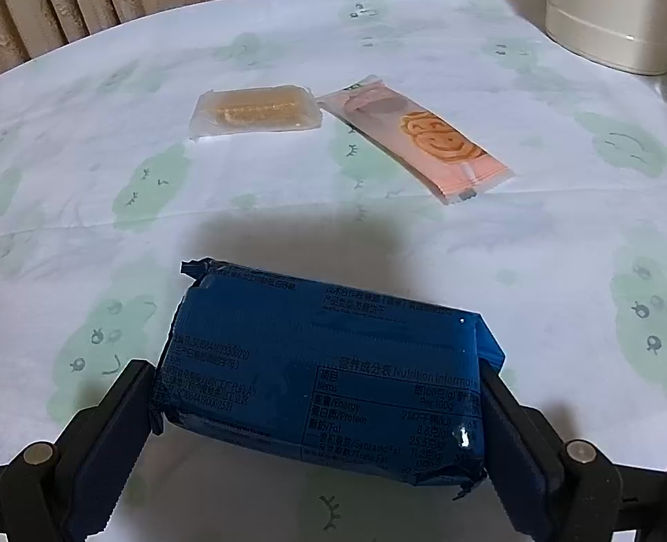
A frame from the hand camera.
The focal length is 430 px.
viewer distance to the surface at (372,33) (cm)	30.9
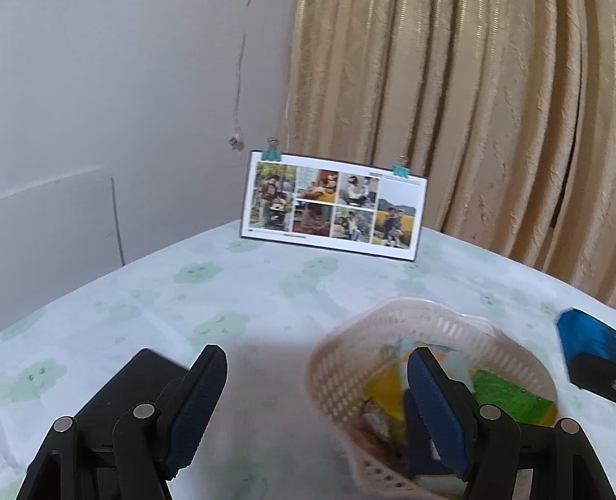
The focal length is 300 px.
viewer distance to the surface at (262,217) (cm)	47.7
